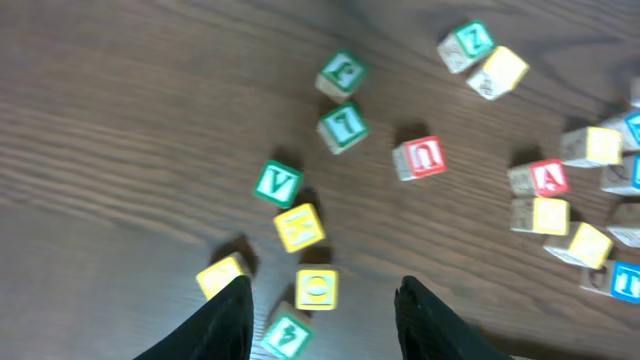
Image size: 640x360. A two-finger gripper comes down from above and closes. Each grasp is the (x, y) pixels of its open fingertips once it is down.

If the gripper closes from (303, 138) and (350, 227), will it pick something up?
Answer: No

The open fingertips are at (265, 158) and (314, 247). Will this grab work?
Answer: Yes

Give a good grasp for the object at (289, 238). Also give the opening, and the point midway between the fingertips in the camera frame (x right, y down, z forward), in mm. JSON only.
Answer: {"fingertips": [[260, 219], [314, 188]], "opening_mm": 52, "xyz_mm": [-29, 20, 276]}

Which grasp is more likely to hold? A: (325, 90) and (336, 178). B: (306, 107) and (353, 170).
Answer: B

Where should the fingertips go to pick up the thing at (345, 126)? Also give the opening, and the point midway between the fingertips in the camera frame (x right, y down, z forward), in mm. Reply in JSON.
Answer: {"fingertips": [[315, 147], [365, 116]], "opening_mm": 53, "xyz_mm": [16, -43, 286]}

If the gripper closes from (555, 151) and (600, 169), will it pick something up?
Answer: Yes

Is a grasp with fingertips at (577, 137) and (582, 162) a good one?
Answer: No

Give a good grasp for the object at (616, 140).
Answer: [[572, 121], [587, 179]]

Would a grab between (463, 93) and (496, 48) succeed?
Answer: Yes

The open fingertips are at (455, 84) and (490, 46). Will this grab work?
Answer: Yes

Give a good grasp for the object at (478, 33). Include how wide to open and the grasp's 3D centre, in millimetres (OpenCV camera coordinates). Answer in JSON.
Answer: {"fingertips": [[431, 43], [500, 103]], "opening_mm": 86, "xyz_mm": [135, -100, 303]}

